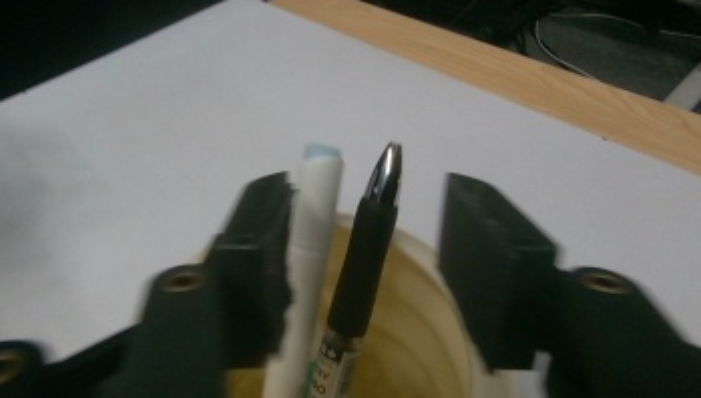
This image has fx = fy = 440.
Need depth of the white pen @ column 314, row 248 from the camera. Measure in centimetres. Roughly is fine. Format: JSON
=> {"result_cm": 11}
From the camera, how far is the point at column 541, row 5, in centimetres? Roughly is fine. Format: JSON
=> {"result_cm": 165}
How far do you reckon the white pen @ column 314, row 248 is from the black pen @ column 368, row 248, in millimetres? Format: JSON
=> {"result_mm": 13}
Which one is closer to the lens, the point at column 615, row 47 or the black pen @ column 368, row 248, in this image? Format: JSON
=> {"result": "black pen @ column 368, row 248"}
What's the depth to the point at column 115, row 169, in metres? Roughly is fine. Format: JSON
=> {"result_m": 0.30}
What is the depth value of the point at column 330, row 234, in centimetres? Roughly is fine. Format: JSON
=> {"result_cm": 11}
